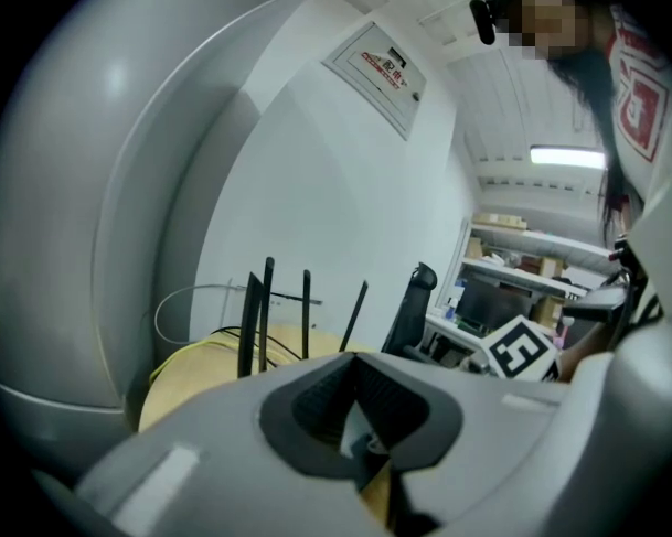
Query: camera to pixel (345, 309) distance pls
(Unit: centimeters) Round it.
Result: Its depth is about 65 centimeters.
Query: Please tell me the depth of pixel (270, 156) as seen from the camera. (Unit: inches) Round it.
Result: About 15 inches from the camera.
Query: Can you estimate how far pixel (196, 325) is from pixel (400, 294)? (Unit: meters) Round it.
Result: It comes to 0.85 meters.
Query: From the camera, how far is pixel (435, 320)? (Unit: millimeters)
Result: 1214 millimeters.
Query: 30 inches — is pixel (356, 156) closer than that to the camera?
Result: Yes.
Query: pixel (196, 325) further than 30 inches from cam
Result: No.
